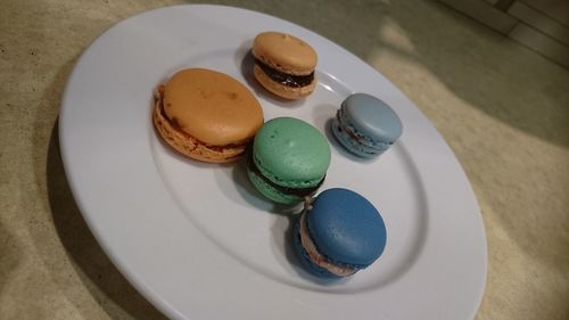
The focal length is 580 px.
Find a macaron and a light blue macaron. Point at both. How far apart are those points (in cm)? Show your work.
Macaron: pixel (206, 115), depth: about 28.1 cm
Light blue macaron: pixel (365, 125), depth: about 32.2 cm
Gap in the image plane: about 8.2 cm
Depth gap = 32.2 - 28.1 = 4.1 cm
Distance = sqrt(gap in the image plane^2 + depth gap^2) = sqrt(8.2^2 + 4.1^2) = 9.2 cm
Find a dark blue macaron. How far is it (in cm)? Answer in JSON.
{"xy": [339, 234], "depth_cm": 26.1}
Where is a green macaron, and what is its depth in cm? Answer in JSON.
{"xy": [288, 160], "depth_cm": 27.9}
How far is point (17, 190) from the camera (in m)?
0.266
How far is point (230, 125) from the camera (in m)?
0.283
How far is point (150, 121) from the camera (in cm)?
28.9
